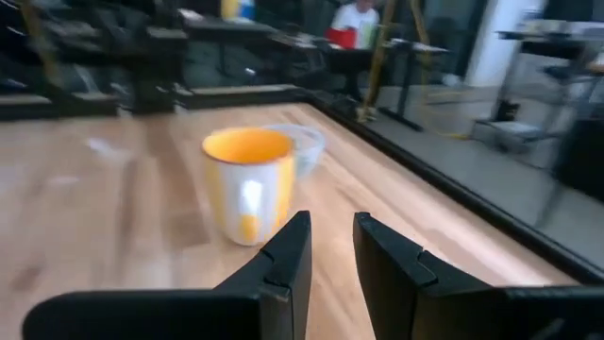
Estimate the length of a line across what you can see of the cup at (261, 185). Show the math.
Real span ≈ 8.0 cm
Opposite edges: (207, 187), (293, 185)
Span in the image = sqrt((293 - 207)^2 + (187 - 185)^2) = 86 px
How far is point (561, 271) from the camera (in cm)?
32.2
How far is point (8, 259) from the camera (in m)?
0.28
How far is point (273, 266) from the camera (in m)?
0.07
